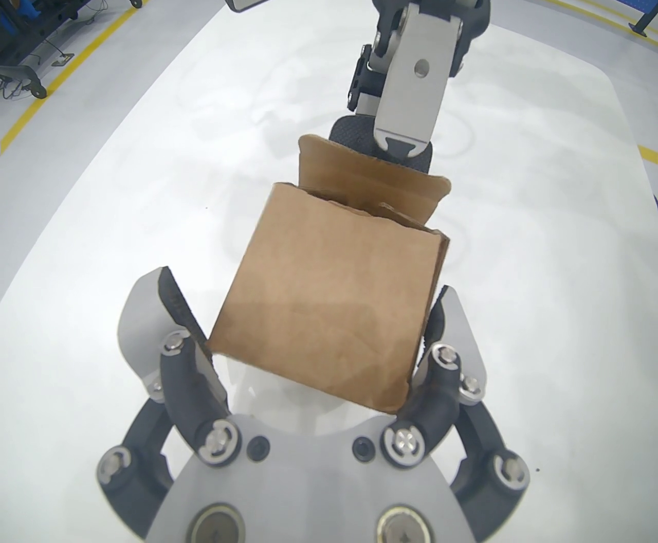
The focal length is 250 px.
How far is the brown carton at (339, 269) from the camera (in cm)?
10.3
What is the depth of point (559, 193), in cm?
23.0
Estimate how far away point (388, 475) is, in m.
0.052
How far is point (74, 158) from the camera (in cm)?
101.8
